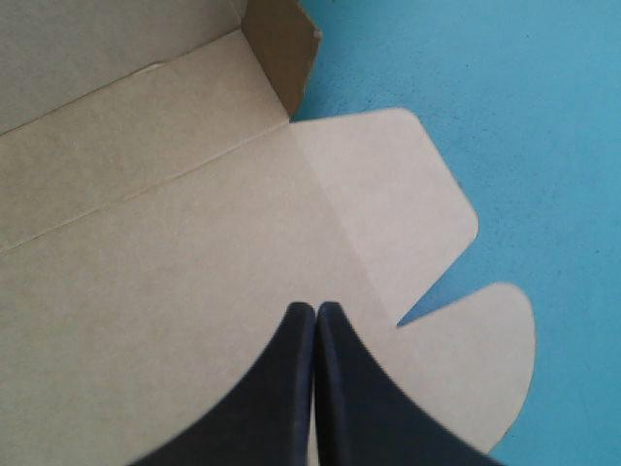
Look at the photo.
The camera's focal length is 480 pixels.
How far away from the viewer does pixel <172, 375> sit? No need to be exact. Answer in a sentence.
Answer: Its depth is about 0.34 metres.
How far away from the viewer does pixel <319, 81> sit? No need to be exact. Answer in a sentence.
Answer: Its depth is about 0.47 metres.
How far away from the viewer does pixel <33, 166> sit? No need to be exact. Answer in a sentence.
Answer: Its depth is about 0.39 metres.
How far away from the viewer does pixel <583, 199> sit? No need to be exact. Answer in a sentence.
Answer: Its depth is about 0.45 metres.
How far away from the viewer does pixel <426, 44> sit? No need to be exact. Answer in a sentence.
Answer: Its depth is about 0.51 metres.
